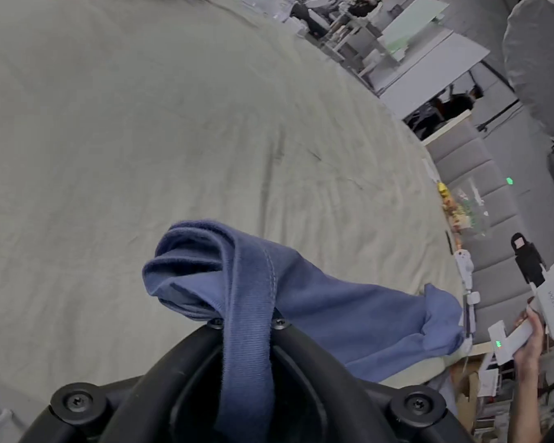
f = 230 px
- Find the distance between the spot at [261, 276] and the camera.
(a) 9.5 centimeters
(b) 3.6 centimeters
(c) 5.8 centimeters
(d) 2.2 centimeters
- a
- The spot at [307, 108] is how far from the camera?
(a) 43.2 centimeters
(b) 122.3 centimeters
(c) 72.7 centimeters
- a
- Check whether the distance from the camera to the spot at [320, 63] is below 50 centimeters.
(a) Yes
(b) No
- b
- The spot at [152, 218] further away than the spot at [437, 277]?
(a) No
(b) Yes
- a
